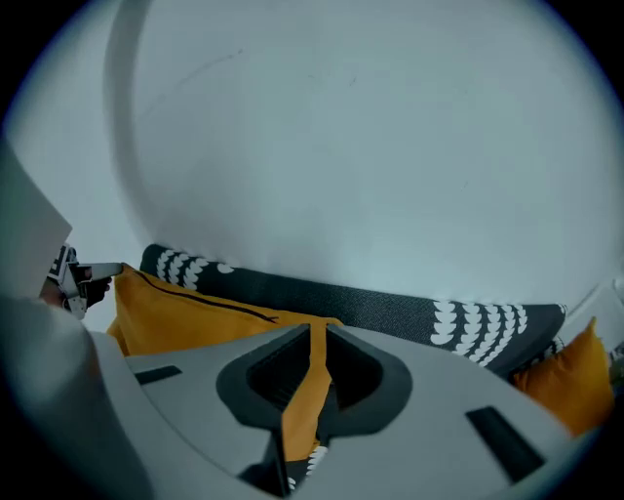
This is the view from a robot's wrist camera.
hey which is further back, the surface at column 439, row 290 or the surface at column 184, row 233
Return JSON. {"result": "surface at column 184, row 233"}
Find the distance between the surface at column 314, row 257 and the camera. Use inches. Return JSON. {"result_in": 7.8}
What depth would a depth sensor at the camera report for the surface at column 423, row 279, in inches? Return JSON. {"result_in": 7.1}
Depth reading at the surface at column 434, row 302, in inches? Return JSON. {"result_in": 7.3}
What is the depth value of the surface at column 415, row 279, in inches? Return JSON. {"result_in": 7.2}
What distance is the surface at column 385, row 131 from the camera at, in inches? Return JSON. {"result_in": 3.8}
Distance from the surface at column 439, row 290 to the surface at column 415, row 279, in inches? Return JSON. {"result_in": 2.2}
